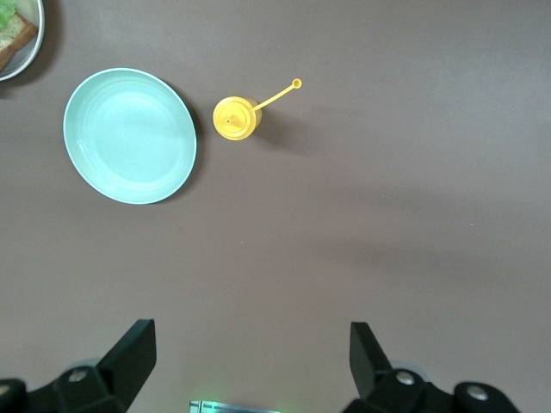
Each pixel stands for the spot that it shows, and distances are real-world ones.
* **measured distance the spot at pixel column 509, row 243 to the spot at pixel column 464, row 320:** 15.9cm
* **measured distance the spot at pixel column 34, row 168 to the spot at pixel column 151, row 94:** 23.7cm
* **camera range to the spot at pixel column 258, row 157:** 51.9cm
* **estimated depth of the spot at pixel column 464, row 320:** 59.9cm
